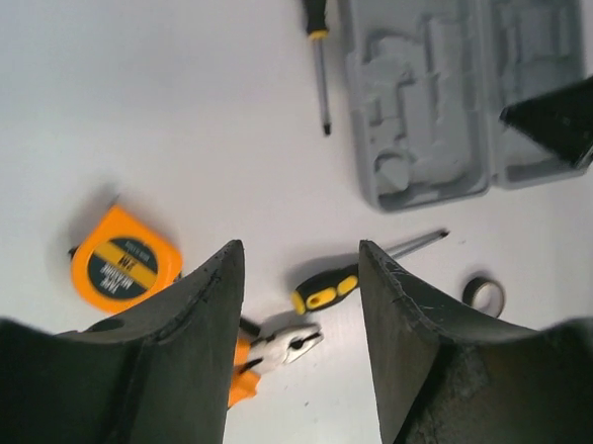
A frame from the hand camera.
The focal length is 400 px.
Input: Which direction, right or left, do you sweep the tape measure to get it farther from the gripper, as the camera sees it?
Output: left
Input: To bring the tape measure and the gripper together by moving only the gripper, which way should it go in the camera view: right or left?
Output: left
